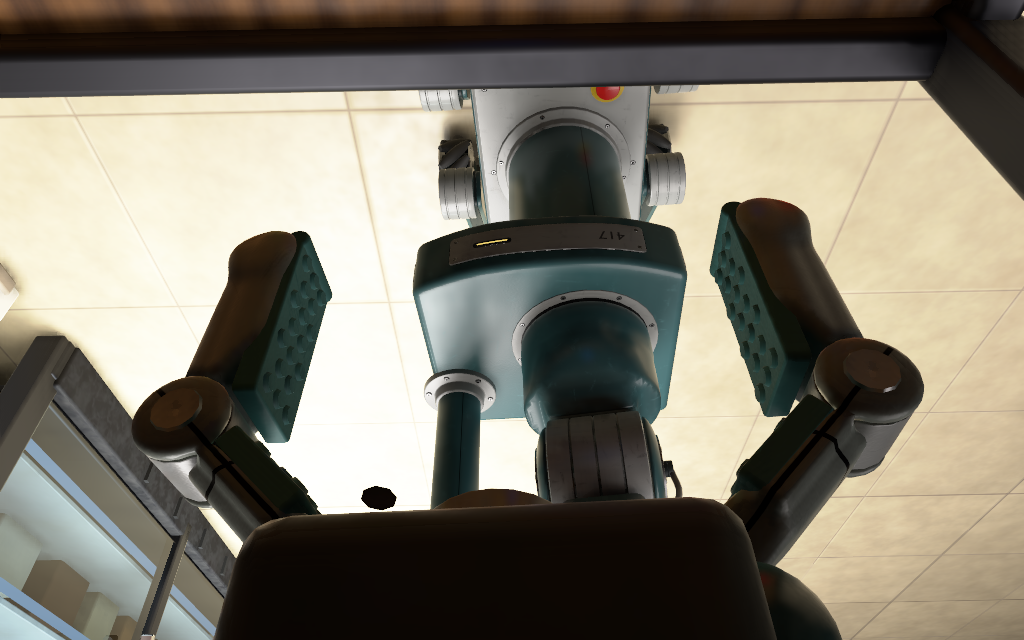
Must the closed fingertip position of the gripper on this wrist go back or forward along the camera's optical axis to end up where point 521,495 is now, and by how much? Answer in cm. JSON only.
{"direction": "back", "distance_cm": 7.5}

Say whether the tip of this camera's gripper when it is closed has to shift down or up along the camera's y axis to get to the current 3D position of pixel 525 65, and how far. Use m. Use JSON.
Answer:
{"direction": "up", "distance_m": 0.161}

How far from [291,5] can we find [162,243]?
1.48m

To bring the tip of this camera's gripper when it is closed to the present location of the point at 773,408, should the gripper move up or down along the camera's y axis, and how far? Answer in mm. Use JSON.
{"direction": "down", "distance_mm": 26}

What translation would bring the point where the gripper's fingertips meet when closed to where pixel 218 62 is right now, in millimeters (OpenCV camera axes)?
(-200, -162, 333)

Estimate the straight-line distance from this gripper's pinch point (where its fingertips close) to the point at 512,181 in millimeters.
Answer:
861

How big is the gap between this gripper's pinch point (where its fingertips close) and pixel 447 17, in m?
0.40

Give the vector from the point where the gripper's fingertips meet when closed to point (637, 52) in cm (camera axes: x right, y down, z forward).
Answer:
(8.4, -16.8, 33.2)

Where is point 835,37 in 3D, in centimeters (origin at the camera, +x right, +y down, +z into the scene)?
(21.8, -19.0, 44.9)

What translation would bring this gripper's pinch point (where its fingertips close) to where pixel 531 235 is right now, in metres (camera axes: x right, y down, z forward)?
(0.020, -0.076, 0.584)

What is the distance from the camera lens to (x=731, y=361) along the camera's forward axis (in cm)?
211.3

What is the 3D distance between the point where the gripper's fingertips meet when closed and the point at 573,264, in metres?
0.56

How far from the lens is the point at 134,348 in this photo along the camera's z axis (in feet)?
6.64

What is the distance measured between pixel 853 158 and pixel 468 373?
1.24 meters

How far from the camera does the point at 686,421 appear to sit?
235.4 cm

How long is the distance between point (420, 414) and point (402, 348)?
1.148 feet

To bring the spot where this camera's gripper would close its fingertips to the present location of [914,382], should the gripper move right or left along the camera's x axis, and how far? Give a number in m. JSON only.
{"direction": "right", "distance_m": 0.050}

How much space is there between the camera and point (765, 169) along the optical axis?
1.59 metres

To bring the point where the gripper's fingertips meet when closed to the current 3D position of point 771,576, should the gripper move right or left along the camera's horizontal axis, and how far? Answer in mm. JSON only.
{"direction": "right", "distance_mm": 22}

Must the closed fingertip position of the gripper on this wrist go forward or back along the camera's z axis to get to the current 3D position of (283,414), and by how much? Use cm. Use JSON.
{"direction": "back", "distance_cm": 1.8}
